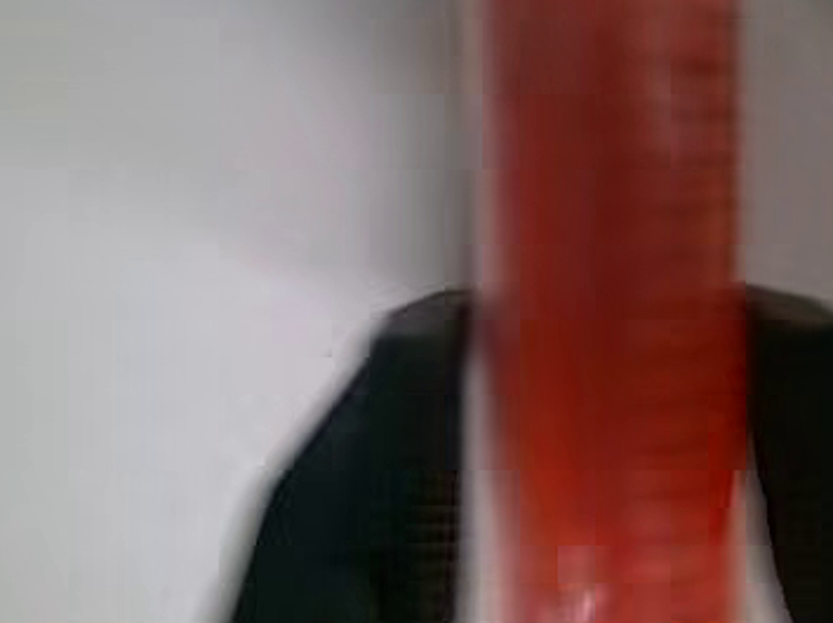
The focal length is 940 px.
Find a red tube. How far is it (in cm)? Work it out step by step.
Position in the image: (610, 330)
Endpoints: (483, 304), (739, 299)
Apparent size = √((739 − 483)² + (304 − 299)²) = 256 px
Physical size ≈ 2.6 cm
Distance from the camera = focal length × physical size / apparent size = 940 × 2.6 / 256 = 9.5 cm
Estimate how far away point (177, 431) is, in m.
0.125
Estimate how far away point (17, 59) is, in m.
0.119
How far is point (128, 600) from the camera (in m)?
0.131
